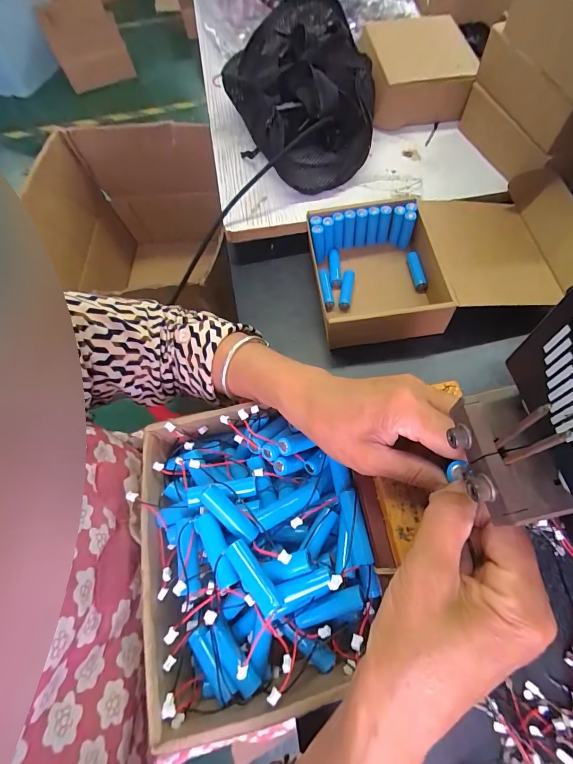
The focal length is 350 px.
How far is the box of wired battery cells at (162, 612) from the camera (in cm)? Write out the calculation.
Edges: (190, 413), (271, 737)
True size ~ 25.0 cm
Apparent size = sqrt((271 - 190)**2 + (737 - 413)**2) = 334 px
Distance from the camera = focal length * true size / apparent size = 350 * 25.0 / 334 = 26.2 cm
